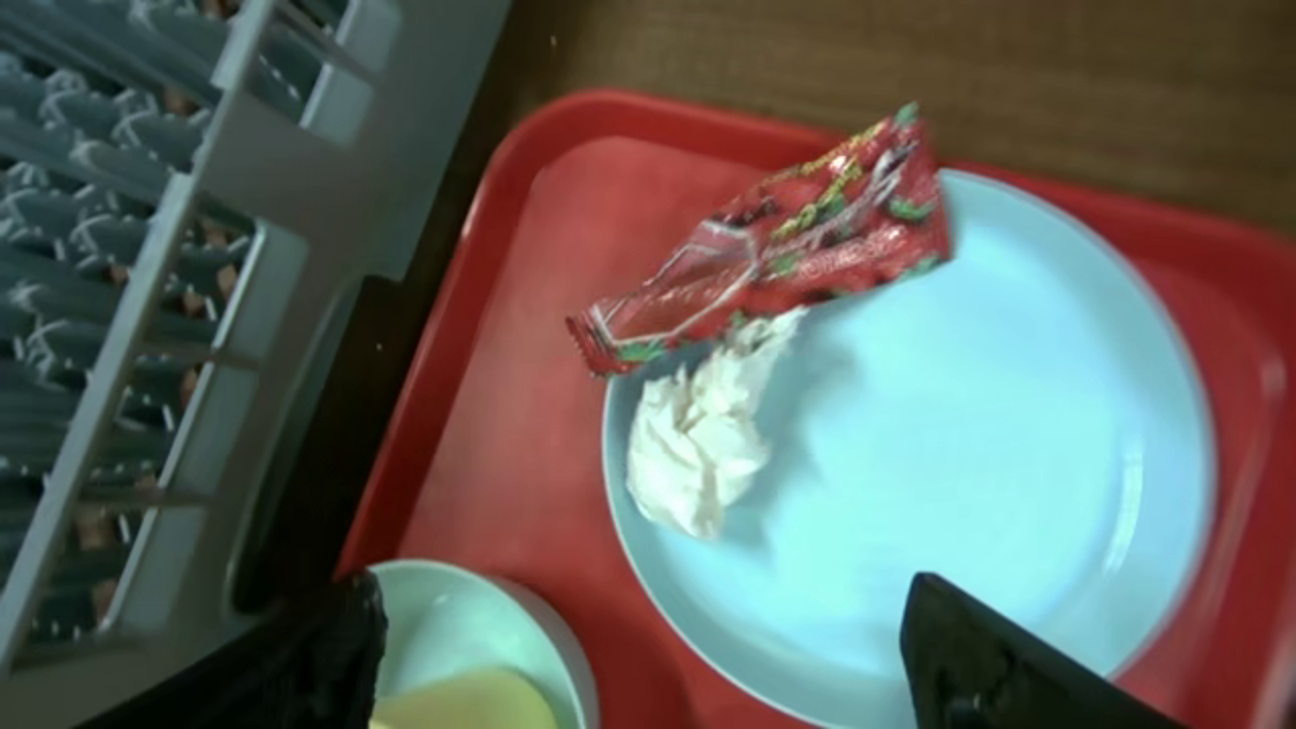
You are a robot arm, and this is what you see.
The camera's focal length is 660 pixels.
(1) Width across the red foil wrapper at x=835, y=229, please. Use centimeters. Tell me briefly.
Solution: Just about 4.1 cm.
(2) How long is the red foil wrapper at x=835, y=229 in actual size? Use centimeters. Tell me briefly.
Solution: Roughly 13.3 cm.
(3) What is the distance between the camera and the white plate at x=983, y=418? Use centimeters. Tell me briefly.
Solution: The depth is 22.3 cm.
